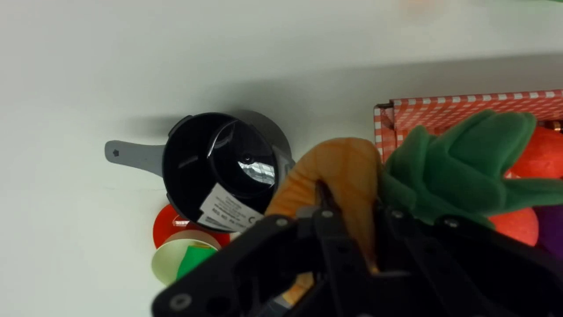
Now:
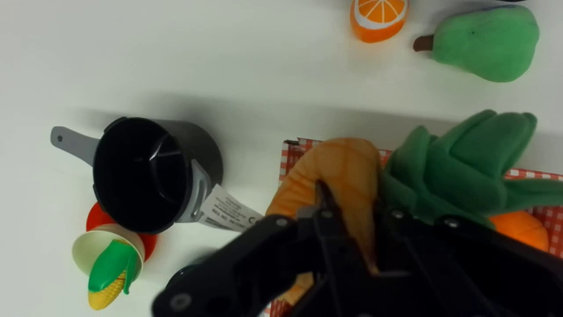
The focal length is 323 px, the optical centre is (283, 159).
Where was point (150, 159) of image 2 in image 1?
[208, 156]
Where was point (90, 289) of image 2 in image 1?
hidden
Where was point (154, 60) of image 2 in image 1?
[190, 52]
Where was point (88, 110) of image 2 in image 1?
[128, 118]
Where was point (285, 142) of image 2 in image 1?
[376, 107]
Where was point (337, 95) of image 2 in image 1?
[397, 52]
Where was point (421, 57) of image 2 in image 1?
out of view
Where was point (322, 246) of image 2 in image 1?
on the gripper
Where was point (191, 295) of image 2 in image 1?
on the gripper
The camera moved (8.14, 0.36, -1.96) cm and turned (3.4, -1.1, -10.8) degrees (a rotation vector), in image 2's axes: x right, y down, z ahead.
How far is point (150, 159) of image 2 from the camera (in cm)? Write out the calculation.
In image 1: (208, 156)
Lens distortion: small
With the camera's turn undone = (208, 156) rotated by (-3.4, 1.1, 10.8) degrees = (215, 162)
Disparity in x = 215 − 150 = 65 px
Pixels from centre = 215 − 283 = -68 px
Depth = (focal length × move right − pixels from centre × move ahead) / disparity = (323 × 8.14 − (-68) × (-1.96)) / 65 = (2629.22 − 133.28) / 65 = 2495.94 / 65 = 38.4 cm
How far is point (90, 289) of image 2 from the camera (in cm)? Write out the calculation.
In image 1: hidden, so can't triangulate
Depth ≈ 34.7 cm
